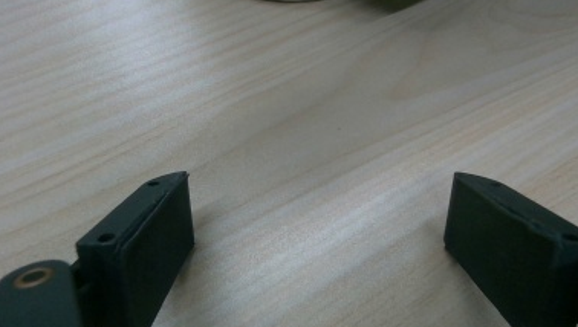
Is the camera closer to the spot at (343, 281) than to the spot at (468, 49)? Return a boolean. True
how far apart the spot at (343, 281) and the spot at (46, 66)
Reply in plain English. 14.9 centimeters
Not the pixel distance, the real one: how far is the spot at (465, 12) from the spot at (468, 49)? Reply in plain English. My estimate is 2.7 centimeters.
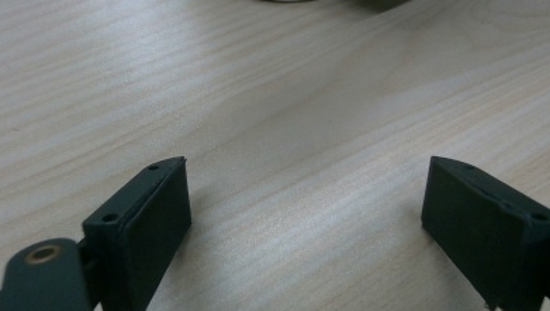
Is the camera closer to the spot at (293, 301) than to the spot at (45, 20)? Return a boolean. True
how far apart the spot at (356, 208) and the spot at (404, 13)
Reply in plain English. 11.5 centimeters
Not the pixel distance, the real one: how far is the spot at (45, 20) from the spot at (24, 116)? Reply in plain English. My estimate is 6.0 centimeters.
